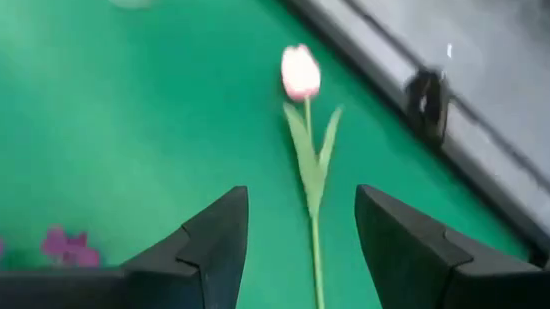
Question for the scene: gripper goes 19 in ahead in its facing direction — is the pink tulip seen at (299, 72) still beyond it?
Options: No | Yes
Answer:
No
